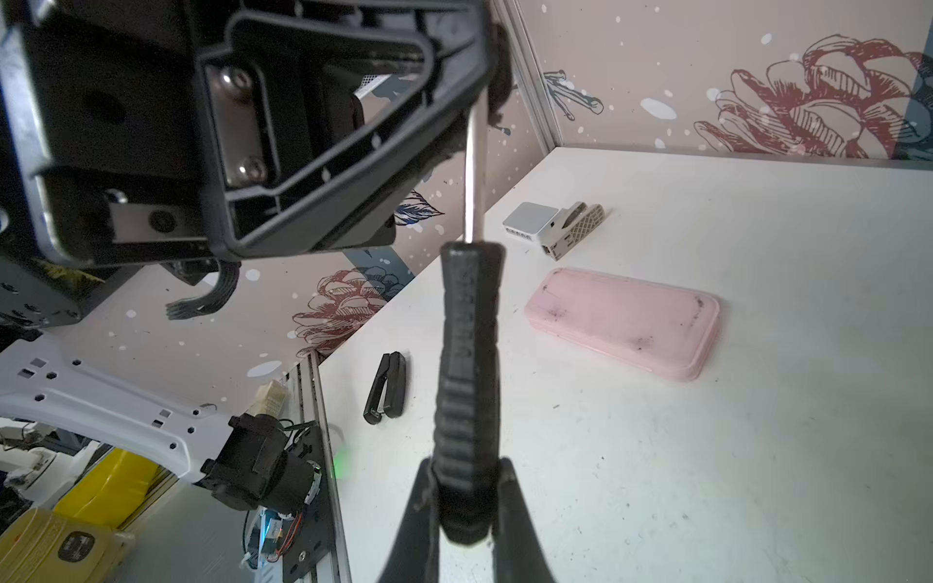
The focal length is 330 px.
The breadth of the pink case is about 4 inches.
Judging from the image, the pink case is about 8 inches long.
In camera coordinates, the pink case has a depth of 13 inches.
